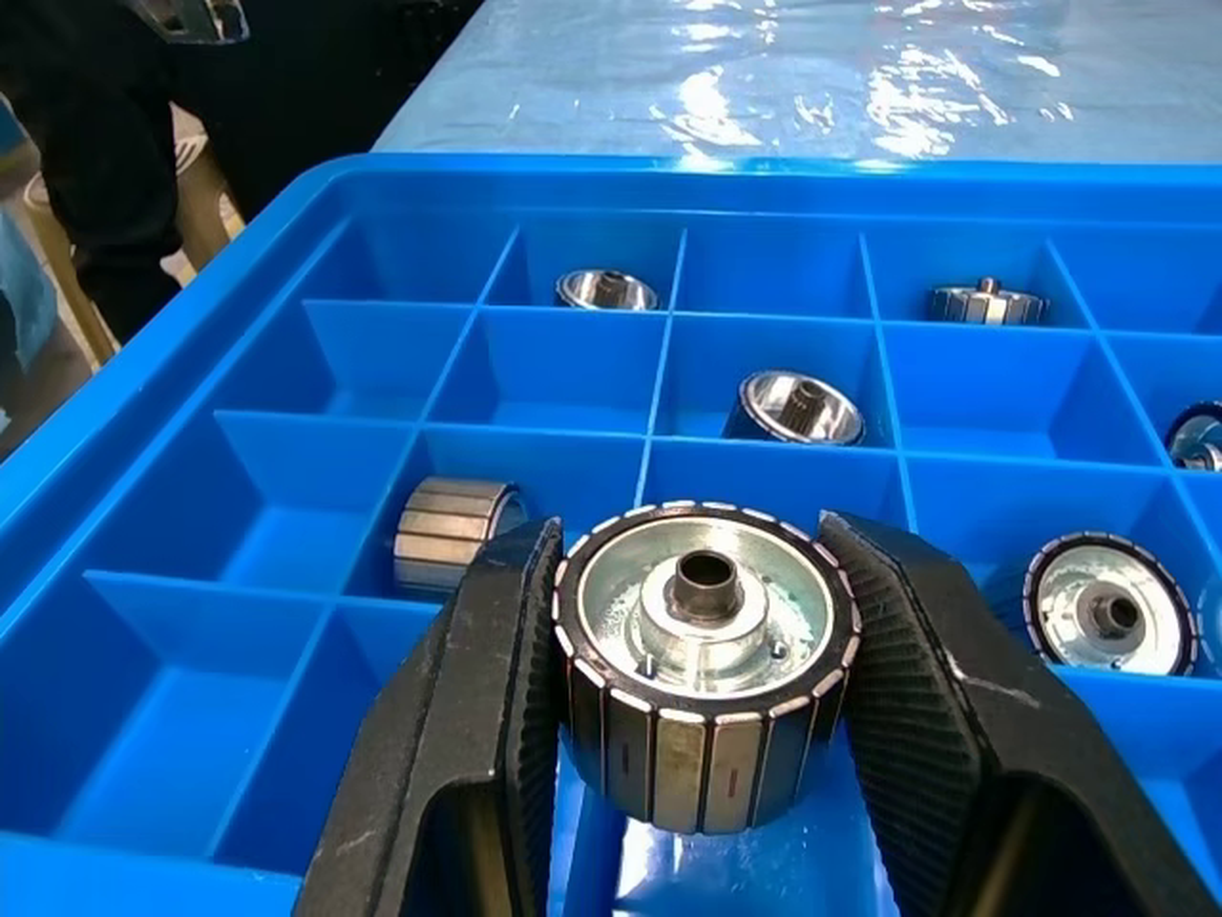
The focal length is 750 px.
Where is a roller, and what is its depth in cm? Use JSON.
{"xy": [705, 661], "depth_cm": 7.4}
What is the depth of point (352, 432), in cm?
18.2
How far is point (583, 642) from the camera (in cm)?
7.6
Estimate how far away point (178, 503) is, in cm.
17.5
